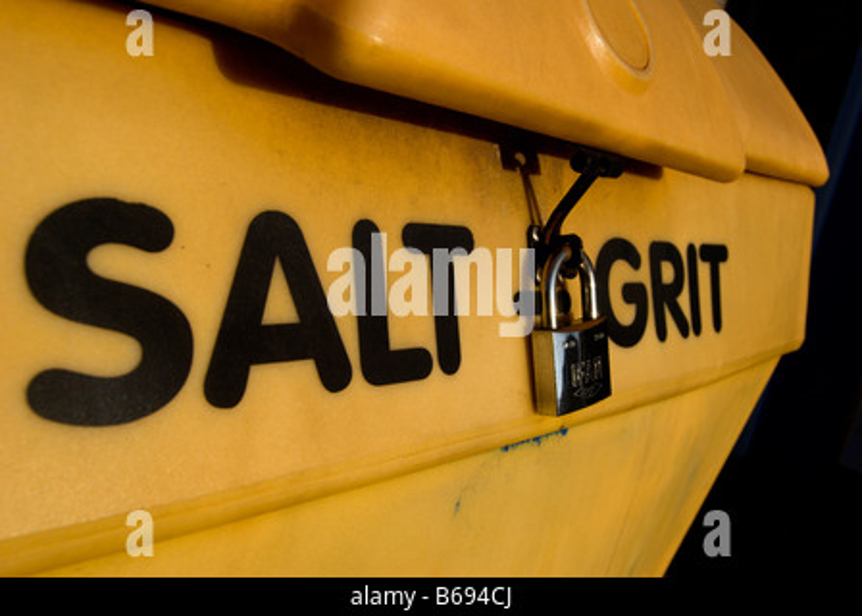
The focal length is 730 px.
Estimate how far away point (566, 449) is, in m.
0.373
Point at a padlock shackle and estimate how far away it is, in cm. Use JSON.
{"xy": [551, 285], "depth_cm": 33.6}
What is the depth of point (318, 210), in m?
0.273
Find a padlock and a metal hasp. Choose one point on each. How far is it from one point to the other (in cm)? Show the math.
Padlock: at (570, 343), depth ≈ 33.4 cm
Metal hasp: at (568, 203), depth ≈ 33.0 cm
Difference across the image ≈ 6.3 cm
Depth difference = 33.4 − 33.0 = 0.4 cm
Straight-line distance = √(difference across the image² + depth difference²) = √(6.3² + 0.4²) = 6.3 cm
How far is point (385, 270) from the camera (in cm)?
28.9
